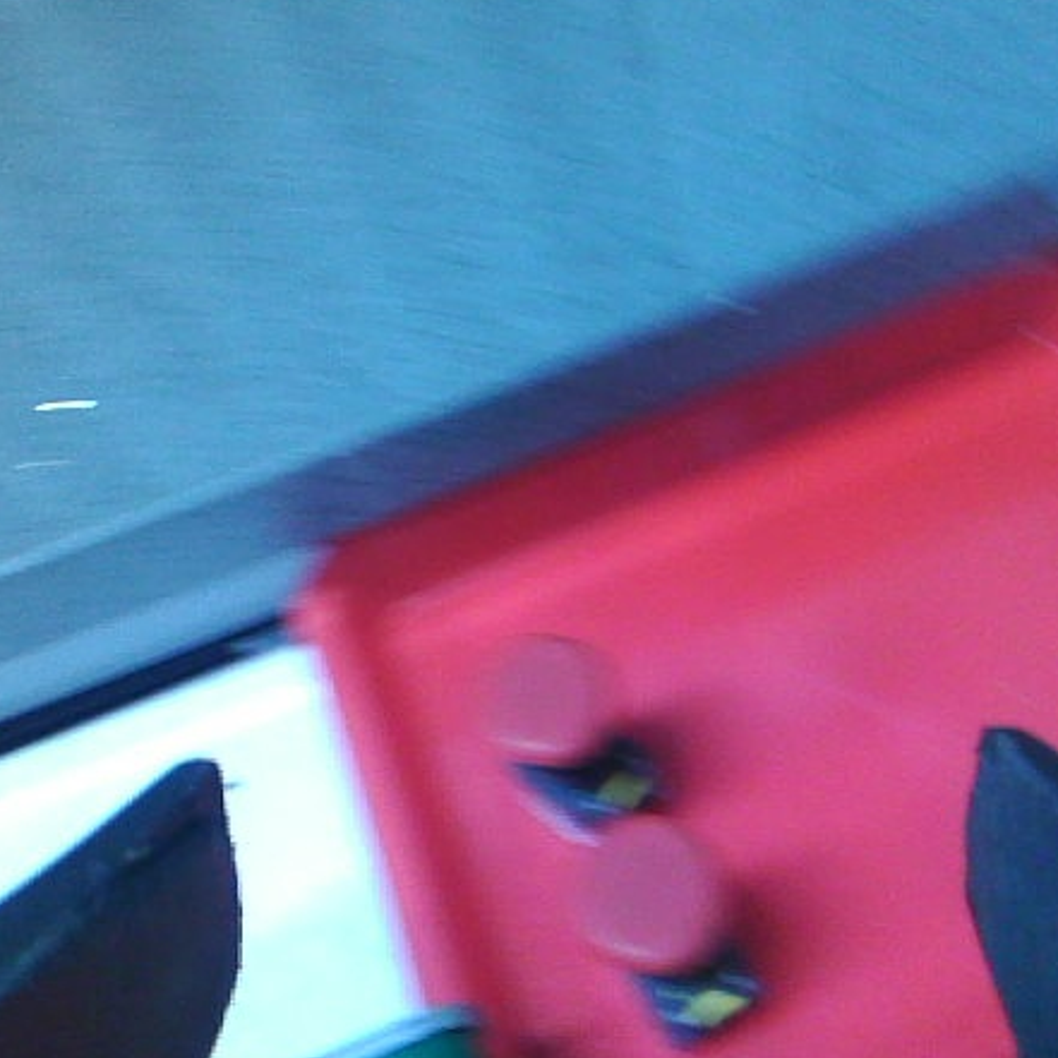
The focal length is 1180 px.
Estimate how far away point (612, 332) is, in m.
0.372
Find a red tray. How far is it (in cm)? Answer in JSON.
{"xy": [1008, 505], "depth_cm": 41.9}
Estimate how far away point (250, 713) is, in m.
0.426
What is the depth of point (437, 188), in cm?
42.8
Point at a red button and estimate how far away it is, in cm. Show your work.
Pixel: (656, 898)
Edges: (654, 816), (654, 972)
Apparent span = 972 − 816 = 156 px
True span ≈ 3.6 cm
Depth = focal length × true span ÷ apparent span = 1180 × 3.6 ÷ 156 = 27.2 cm
